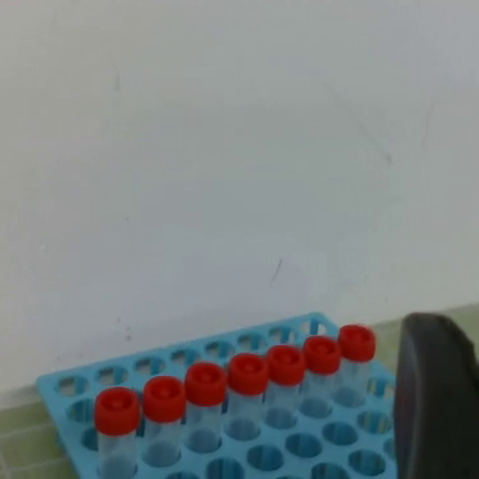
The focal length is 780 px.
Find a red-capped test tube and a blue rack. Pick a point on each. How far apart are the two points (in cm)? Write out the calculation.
Red-capped test tube: pixel (206, 381), depth ≈ 56.7 cm
Blue rack: pixel (343, 446), depth ≈ 59.9 cm
Gap across the image ≈ 11.7 cm
Depth gap = 59.9 - 56.7 = 3.2 cm
Straight-line distance = √(gap across the image² + depth gap²) = √(11.7² + 3.2²) = 12.1 cm
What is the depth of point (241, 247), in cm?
71.0
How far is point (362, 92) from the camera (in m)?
0.703
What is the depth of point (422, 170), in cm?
77.1
